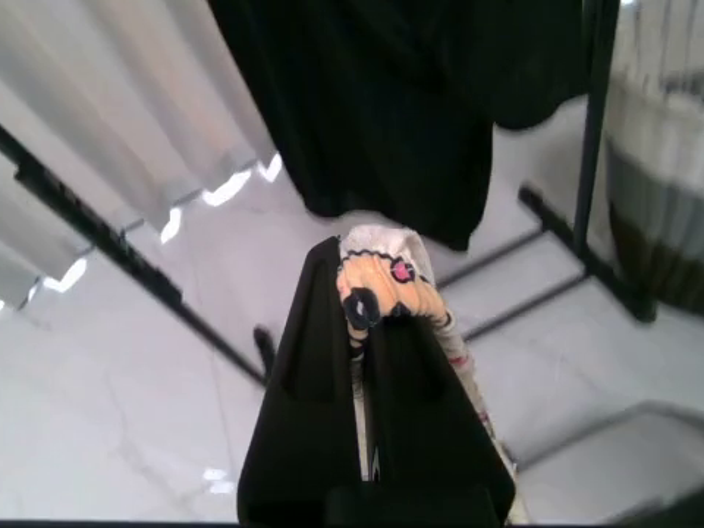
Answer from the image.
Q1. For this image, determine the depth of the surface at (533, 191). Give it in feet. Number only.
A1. 3.8

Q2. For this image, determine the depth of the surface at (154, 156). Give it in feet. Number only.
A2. 4.3

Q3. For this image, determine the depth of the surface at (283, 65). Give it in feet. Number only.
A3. 2.0

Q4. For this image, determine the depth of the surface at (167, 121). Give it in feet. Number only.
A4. 4.1

